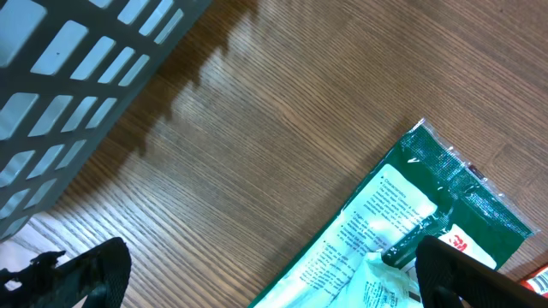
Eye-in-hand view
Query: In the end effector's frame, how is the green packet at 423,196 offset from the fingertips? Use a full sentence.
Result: Using the gripper's own axes, the move from the fingertips to the green packet at 423,196 is 0.119 m to the right, 0.055 m down and 0.114 m forward.
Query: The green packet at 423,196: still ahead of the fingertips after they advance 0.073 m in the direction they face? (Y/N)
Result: Y.
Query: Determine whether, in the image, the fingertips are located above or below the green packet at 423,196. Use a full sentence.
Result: In the image, the fingertips are below the green packet at 423,196.
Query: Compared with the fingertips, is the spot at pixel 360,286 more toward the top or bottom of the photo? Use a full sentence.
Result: The spot at pixel 360,286 is nearer the bottom of the photo than the fingertips.
